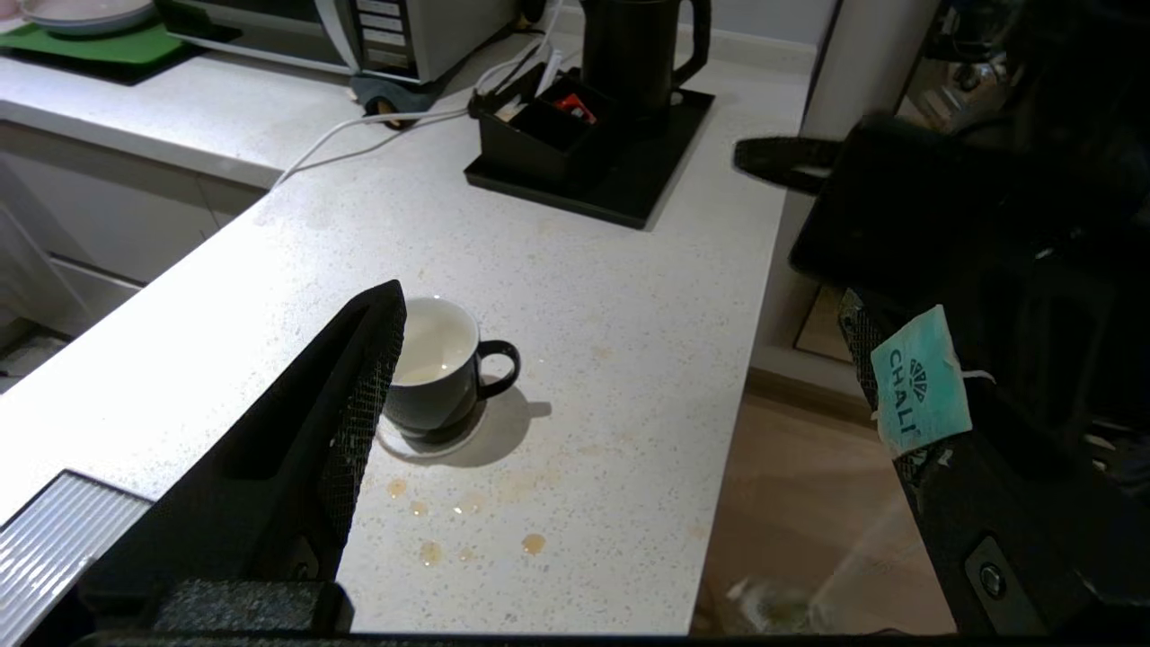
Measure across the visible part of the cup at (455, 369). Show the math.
Physical span: about 9.7 cm
Edge pixels: (442, 432), (468, 313)
Span in the image = sqrt((468 - 442)^2 + (432 - 313)^2) = 122 px
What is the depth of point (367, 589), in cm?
40.0
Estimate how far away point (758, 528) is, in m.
1.296
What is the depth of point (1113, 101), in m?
0.162
